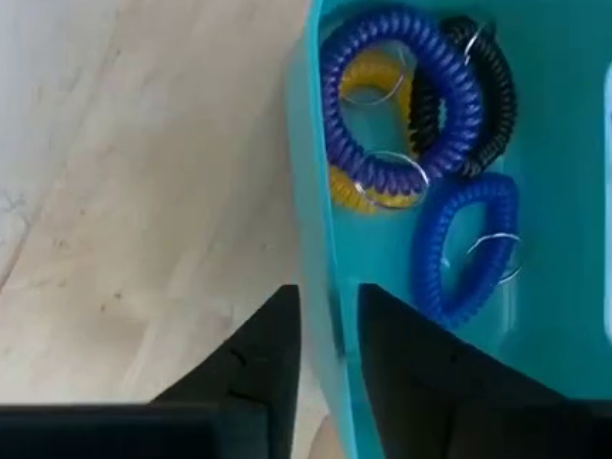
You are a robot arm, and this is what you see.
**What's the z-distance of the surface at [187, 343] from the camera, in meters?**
0.160 meters

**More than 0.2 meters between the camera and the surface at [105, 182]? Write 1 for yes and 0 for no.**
0

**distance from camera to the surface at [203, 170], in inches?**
6.0 inches

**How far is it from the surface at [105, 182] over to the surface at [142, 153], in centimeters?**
1.5 centimeters

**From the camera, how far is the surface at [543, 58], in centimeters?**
15.3 centimeters

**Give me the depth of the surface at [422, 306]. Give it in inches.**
6.5 inches

